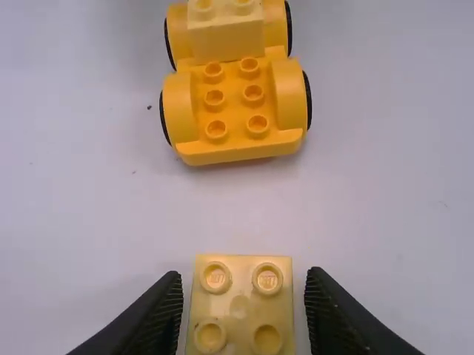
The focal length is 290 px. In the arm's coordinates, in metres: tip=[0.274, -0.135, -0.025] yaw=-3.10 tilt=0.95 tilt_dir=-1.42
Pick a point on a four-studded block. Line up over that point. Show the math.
Four-studded block: at (241, 303)
Spot straight below the gripper: (244, 285)
Offset right in the image ≈ 0.000 m
Offset up in the image ≈ -0.006 m
Image right, in the arm's axes = (cos(yaw), sin(yaw)) = (cos(-3.10), sin(-3.10)) = (-0.999, -0.042)
Image up, in the arm's axes = (-sin(yaw), cos(yaw)) = (0.042, -0.999)
Move = offset right × image right + offset up × image up = 0.000 × (-0.999, -0.042) + (-0.006) × (0.042, -0.999) = (0.000, 0.006) m
Target = tip + move = (0.274, -0.135) + (0.000, 0.006) = (0.274, -0.129) m
Distance to move = √(0.000² + 0.006²) = 0.006 m
Lined up to begin with (within 0.02 m)? 0.006 < 0.02, so yes
